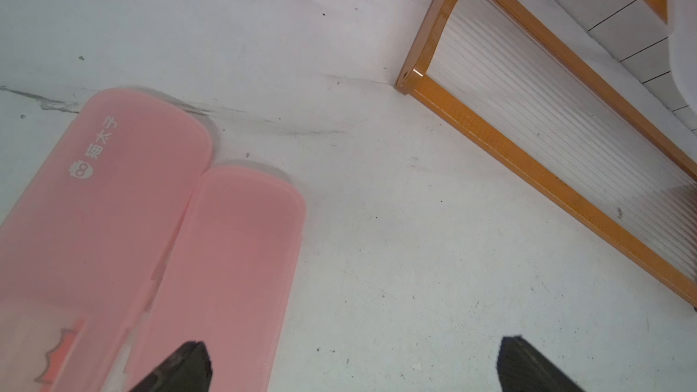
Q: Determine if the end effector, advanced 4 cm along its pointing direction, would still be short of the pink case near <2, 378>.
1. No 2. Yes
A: 1
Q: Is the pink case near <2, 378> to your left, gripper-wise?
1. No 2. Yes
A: 2
